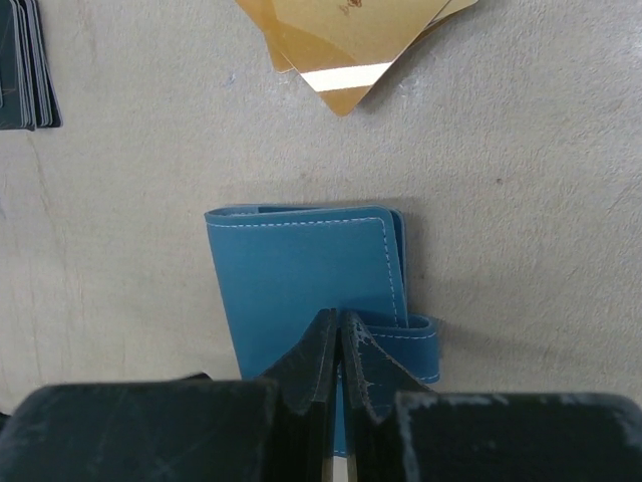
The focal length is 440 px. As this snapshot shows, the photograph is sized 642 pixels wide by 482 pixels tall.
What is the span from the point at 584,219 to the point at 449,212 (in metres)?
0.039

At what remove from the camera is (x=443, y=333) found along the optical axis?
155mm

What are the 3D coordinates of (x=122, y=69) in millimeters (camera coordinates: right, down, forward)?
(-82, -71, 184)

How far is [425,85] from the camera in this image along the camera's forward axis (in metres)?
0.131

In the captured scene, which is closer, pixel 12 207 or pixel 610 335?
pixel 610 335

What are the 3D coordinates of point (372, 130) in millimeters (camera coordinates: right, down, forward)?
(17, -37, 144)

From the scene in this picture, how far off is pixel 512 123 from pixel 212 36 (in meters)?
0.109

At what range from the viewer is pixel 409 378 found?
0.083 meters

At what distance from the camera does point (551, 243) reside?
12.9cm

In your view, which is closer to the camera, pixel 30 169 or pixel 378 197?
pixel 378 197

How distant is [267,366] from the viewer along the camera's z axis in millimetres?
179

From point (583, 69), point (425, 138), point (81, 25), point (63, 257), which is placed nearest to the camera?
point (583, 69)

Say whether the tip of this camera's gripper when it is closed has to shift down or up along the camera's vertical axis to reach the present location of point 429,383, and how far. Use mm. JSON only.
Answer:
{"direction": "down", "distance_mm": 21}

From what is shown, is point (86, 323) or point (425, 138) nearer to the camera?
point (425, 138)

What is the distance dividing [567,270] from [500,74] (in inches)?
2.44

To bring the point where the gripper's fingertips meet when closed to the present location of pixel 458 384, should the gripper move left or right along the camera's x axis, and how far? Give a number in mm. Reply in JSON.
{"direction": "right", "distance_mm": 45}

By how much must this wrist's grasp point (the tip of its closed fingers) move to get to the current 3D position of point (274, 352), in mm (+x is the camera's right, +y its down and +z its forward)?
(-25, 16, 27)

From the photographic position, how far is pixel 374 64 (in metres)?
0.125

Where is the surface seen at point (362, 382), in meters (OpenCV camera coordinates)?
(0.008, 0.027, 0.082)

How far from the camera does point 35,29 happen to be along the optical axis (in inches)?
7.70

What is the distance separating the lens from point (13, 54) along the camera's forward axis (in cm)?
19.6

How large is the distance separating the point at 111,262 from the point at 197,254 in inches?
2.40

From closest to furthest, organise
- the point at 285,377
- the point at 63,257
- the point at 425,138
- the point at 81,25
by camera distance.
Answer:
the point at 285,377 → the point at 425,138 → the point at 81,25 → the point at 63,257

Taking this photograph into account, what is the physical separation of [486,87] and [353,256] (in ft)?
0.213

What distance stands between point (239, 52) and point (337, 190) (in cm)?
6.0

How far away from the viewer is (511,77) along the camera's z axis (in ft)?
0.394

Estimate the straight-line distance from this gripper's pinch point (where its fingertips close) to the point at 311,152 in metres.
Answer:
0.061
